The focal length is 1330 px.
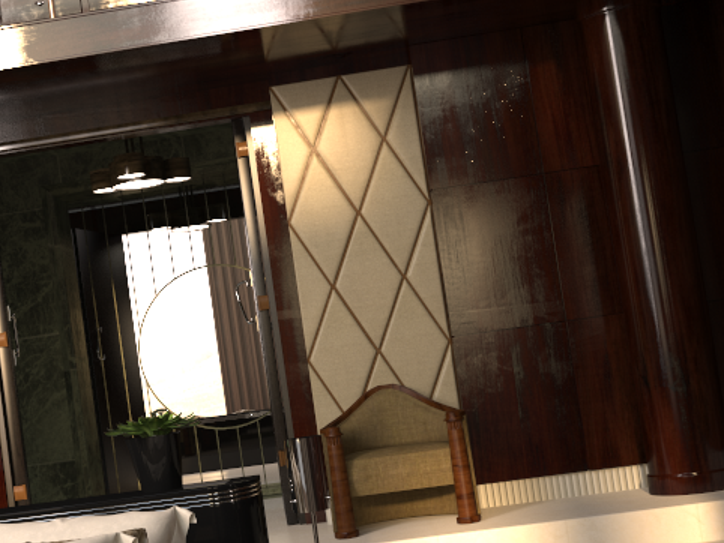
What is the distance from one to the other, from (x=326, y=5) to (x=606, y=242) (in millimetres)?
1528

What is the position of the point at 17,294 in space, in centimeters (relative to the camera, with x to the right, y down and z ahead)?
(-190, 13, 720)

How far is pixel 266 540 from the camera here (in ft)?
11.4

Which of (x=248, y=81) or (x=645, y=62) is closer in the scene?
(x=645, y=62)

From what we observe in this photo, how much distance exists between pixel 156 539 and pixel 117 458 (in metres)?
4.51

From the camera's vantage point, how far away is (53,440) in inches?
281

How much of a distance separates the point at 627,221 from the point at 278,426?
1698mm

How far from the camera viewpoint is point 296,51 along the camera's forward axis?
17.7 feet

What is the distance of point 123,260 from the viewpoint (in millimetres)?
7538

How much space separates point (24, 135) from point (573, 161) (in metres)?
2.35

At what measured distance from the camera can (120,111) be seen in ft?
19.0

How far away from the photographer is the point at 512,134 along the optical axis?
219 inches

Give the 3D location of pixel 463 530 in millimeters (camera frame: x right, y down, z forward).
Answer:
(363, 937, 4862)

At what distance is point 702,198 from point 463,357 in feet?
3.77

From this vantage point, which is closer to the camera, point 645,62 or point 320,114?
point 645,62

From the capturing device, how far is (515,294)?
5511 mm

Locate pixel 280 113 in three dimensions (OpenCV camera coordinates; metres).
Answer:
(-0.35, -0.67, 5.66)

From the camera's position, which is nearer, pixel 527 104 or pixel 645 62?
pixel 645 62

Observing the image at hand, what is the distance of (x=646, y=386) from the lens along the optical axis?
518 cm

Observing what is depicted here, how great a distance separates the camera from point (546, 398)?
5.49 meters

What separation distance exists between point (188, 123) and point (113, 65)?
0.72 m
